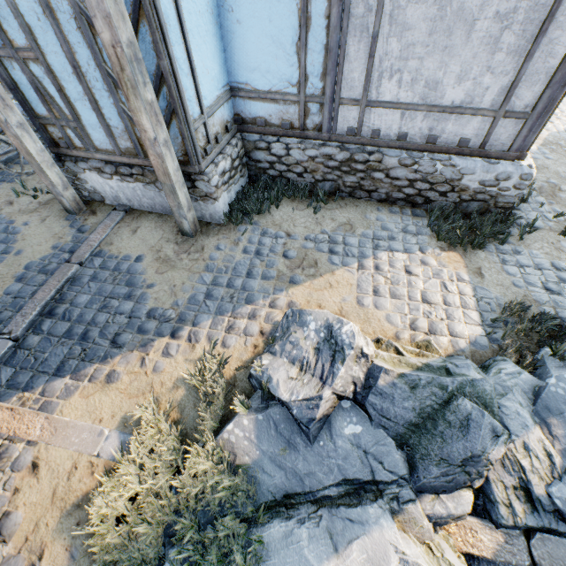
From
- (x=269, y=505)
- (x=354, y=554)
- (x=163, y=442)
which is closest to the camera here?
(x=354, y=554)

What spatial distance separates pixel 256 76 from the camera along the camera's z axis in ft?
15.6

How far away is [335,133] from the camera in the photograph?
16.5 ft

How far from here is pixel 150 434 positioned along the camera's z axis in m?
3.02

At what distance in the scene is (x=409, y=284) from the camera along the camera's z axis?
4.36 metres

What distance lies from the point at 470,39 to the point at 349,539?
19.1ft

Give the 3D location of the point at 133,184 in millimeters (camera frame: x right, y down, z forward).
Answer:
(-2758, -1825, 5238)

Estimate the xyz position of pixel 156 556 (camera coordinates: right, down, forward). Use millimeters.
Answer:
(-1089, 2365, 2445)

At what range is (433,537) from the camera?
2480 mm

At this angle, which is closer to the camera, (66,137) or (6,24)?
(6,24)

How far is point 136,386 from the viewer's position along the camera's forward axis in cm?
352

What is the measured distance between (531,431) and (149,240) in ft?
19.3

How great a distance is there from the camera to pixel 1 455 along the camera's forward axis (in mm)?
3100

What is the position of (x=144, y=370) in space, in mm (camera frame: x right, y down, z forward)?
(-1783, 1122, 3646)

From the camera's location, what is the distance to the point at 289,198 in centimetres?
579

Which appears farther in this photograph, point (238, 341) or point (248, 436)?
point (238, 341)

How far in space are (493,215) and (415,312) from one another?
265cm

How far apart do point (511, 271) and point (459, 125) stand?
2447 millimetres

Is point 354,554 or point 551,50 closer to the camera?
point 354,554

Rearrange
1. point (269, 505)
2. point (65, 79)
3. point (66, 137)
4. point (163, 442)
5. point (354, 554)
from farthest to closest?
point (66, 137), point (65, 79), point (163, 442), point (269, 505), point (354, 554)

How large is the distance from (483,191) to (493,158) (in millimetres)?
525

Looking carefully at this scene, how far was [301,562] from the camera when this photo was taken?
7.57 feet

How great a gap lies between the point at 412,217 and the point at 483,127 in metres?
1.64
